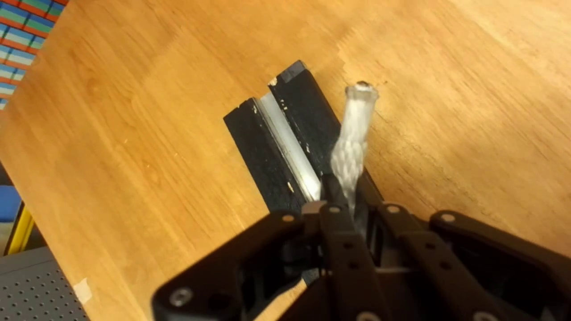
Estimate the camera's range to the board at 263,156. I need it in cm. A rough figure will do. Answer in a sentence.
The distance from the camera to the board at 263,156 is 22 cm.
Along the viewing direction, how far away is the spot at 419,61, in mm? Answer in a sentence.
From where the picture was taken, the spot at 419,61 is about 236 mm away.
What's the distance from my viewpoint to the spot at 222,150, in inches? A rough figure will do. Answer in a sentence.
Looking through the camera, the spot at 222,150 is about 12 in away.
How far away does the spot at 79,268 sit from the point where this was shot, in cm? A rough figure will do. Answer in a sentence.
The spot at 79,268 lies at roughly 38 cm from the camera.
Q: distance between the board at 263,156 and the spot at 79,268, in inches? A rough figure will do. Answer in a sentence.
Taking depth into account, the board at 263,156 and the spot at 79,268 are 12 in apart.
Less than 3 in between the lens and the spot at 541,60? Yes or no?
No.
